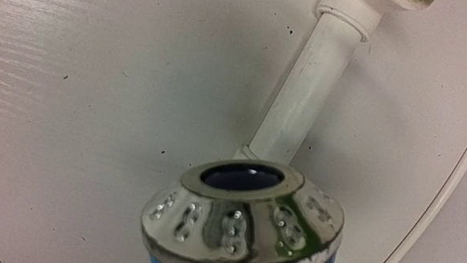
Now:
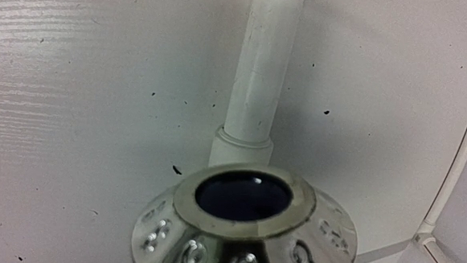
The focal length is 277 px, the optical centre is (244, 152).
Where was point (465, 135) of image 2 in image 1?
[437, 195]
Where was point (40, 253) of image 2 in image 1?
[18, 258]
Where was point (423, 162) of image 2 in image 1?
[393, 217]
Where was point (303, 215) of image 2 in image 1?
on the gripper
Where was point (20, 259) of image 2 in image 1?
out of view
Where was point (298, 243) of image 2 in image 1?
on the gripper
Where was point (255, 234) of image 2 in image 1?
on the gripper
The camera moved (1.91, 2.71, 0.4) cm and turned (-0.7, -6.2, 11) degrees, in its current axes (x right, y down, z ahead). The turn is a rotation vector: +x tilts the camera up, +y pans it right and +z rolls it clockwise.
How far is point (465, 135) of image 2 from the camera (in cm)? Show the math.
Match in image 1: (437, 195)
Lens distortion: too large to triangulate
Depth by eye: about 33.2 cm
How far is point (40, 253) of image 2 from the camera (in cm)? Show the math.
Match in image 1: (18, 258)
Lens distortion: too large to triangulate
Depth by eye: about 14.9 cm
